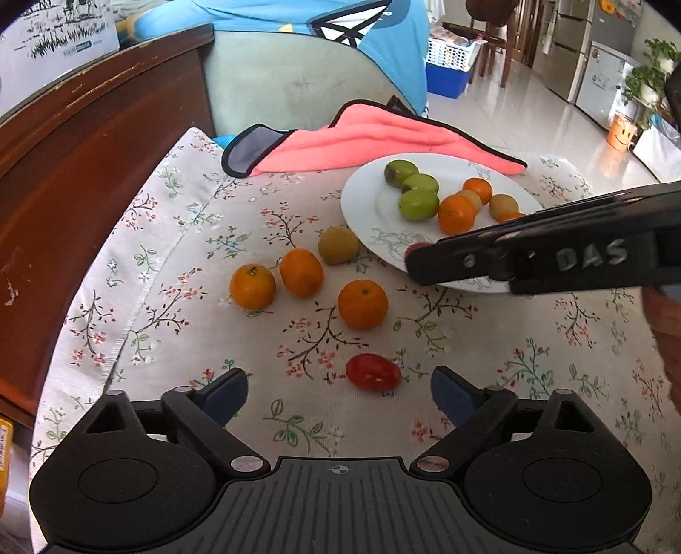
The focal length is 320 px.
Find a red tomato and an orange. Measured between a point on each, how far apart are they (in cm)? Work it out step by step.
Red tomato: at (370, 372), depth ≈ 17.0 cm
Orange: at (362, 301), depth ≈ 19.1 cm
Offset across the image ≈ 3.9 cm
Depth offset = 19.1 - 17.0 = 2.1 cm
Total distance = sqrt(offset across the image^2 + depth offset^2) = sqrt(3.9^2 + 2.1^2) = 4.4 cm
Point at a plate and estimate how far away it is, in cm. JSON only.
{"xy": [370, 208], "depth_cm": 27.1}
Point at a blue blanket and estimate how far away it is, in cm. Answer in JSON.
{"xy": [386, 29], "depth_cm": 29.5}
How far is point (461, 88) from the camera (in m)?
1.442
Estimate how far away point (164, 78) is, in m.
0.255
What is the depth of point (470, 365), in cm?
18.8
